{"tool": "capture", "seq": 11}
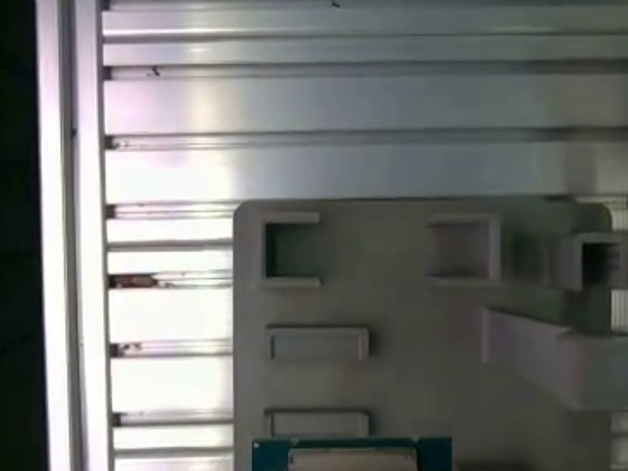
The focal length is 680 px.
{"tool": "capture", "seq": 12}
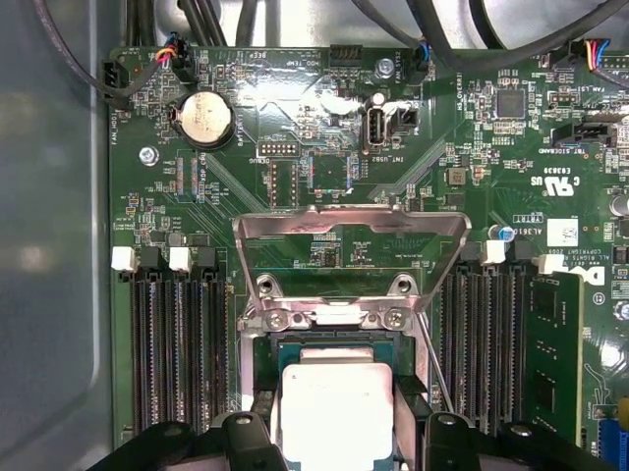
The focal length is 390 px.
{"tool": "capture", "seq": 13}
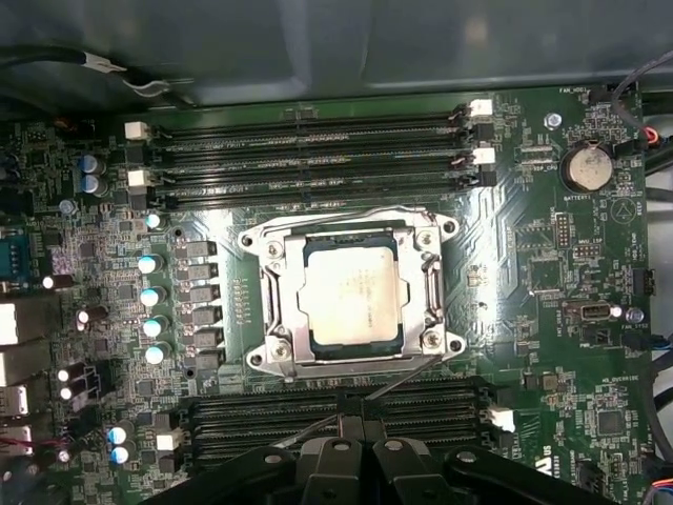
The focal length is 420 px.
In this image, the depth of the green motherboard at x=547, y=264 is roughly 199mm.
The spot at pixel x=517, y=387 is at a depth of 201mm.
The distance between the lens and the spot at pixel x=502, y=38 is 149mm.
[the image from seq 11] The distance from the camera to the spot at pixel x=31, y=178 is 1196mm.
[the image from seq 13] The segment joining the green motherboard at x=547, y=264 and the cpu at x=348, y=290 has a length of 97mm.
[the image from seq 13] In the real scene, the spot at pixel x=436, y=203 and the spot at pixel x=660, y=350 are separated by 131mm, point to point.
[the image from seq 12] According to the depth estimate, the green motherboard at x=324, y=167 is 158mm from the camera.
